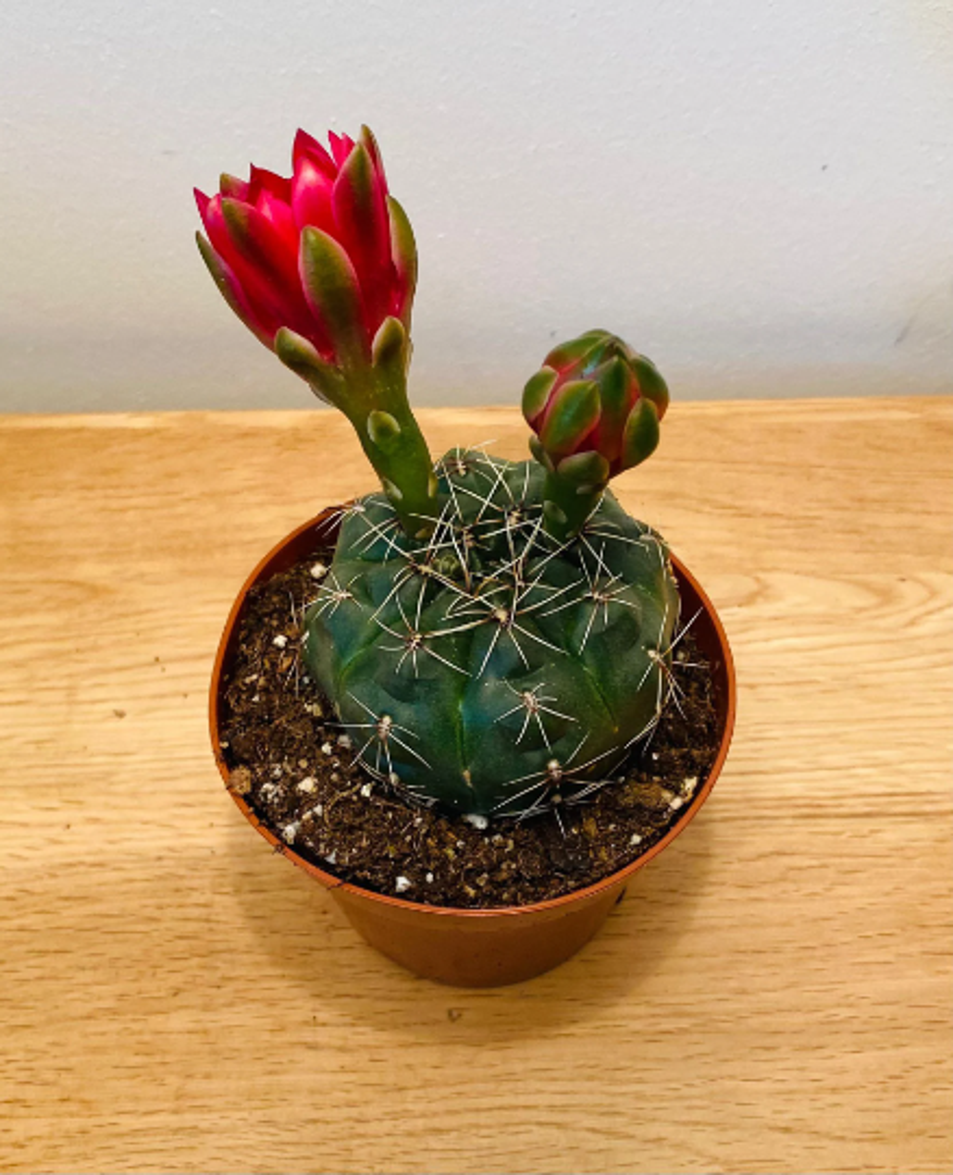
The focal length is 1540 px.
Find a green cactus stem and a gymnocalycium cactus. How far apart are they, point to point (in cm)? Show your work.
Green cactus stem: pixel (492, 640), depth: about 24.3 cm
Gymnocalycium cactus: pixel (464, 540), depth: about 25.0 cm
Gap across the image: about 1.7 cm
Depth gap = 25.0 - 24.3 = 0.7 cm
Distance = sqrt(gap across the image^2 + depth gap^2) = sqrt(1.7^2 + 0.7^2) = 1.8 cm
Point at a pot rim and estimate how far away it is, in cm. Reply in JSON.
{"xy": [458, 908], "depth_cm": 25.7}
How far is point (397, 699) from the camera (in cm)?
24.6
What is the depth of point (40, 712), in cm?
34.0
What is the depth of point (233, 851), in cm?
32.4
